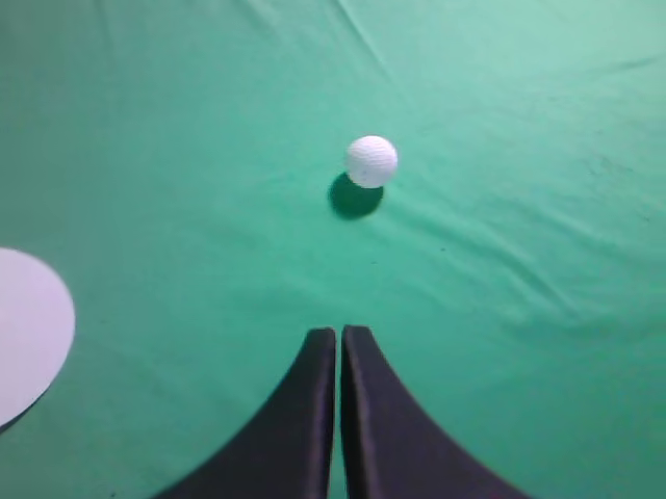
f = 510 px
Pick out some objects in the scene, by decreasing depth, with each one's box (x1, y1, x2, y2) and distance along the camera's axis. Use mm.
1. white golf ball: [347, 136, 398, 188], 370 mm
2. white round plate: [0, 248, 75, 427], 316 mm

